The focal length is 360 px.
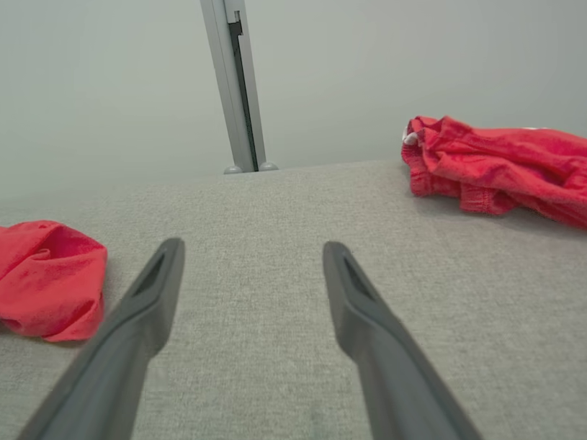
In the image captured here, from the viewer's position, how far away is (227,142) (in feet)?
2.179

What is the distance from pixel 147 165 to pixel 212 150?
14.1cm

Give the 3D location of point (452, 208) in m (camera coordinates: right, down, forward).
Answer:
(0.122, -0.009, 0.285)

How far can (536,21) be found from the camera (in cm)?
55.9

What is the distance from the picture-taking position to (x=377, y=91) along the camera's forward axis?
2.023ft

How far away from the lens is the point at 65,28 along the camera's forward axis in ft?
1.840

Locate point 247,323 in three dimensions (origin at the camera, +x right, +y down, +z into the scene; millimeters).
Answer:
(-27, 60, 199)

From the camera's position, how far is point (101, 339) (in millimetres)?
68

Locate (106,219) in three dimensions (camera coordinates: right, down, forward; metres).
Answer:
(-0.181, -0.001, 0.325)

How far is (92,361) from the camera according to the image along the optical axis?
62 mm

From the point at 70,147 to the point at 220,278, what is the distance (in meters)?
0.625

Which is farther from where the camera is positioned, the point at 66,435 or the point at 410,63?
the point at 410,63

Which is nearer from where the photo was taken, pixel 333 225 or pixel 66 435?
pixel 66 435

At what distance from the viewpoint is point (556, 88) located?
0.609 meters

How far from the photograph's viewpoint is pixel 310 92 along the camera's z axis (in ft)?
2.029

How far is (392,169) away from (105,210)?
293 millimetres

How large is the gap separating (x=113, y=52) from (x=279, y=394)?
2.083 feet

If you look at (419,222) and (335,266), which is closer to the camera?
(335,266)

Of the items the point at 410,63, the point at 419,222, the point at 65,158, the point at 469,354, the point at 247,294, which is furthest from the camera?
the point at 65,158

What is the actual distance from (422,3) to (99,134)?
1.962 ft

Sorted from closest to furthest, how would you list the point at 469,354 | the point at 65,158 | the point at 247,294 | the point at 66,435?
the point at 66,435 < the point at 469,354 < the point at 247,294 < the point at 65,158

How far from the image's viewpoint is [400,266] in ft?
0.761

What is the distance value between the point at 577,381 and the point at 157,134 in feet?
2.202
